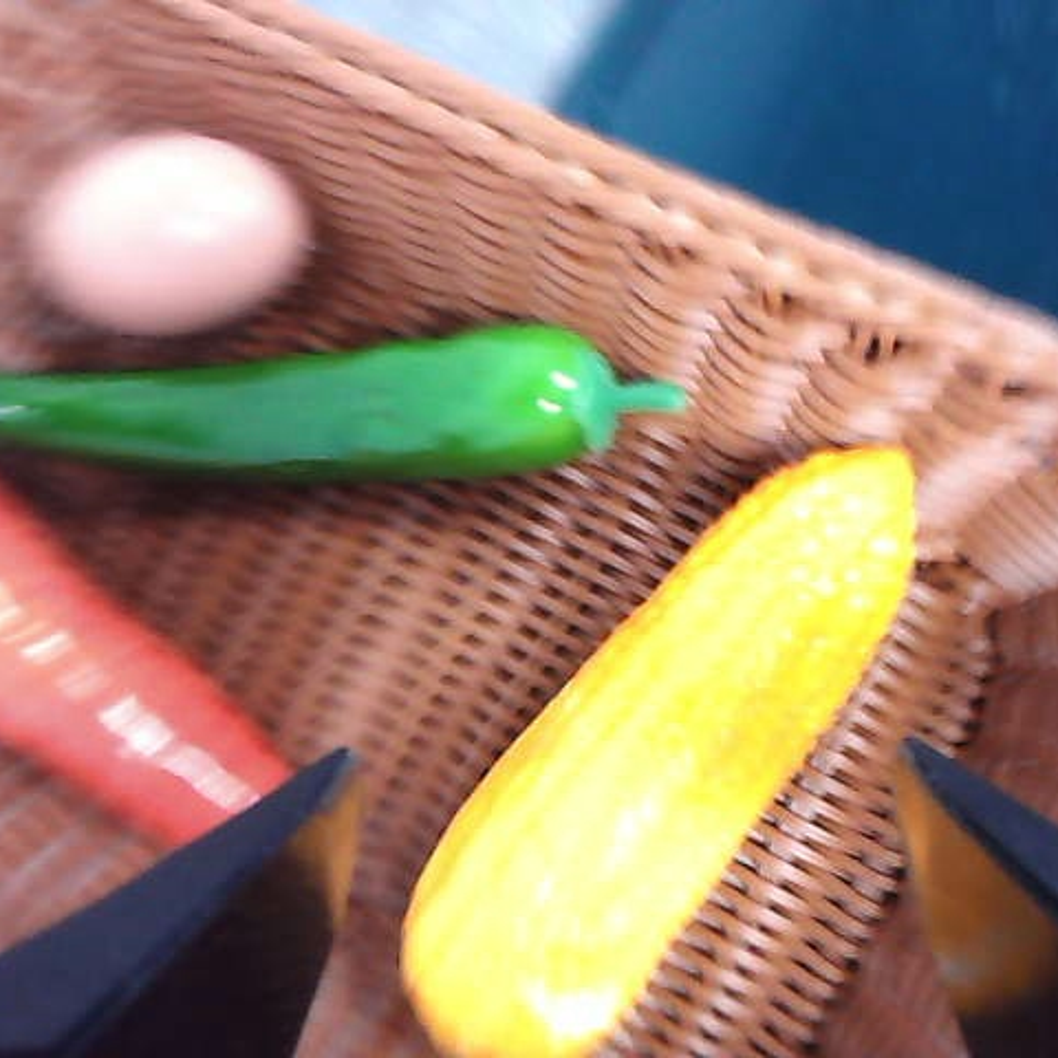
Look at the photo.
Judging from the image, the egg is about 6.9 centimetres long.
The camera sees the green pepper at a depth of 22.2 centimetres.
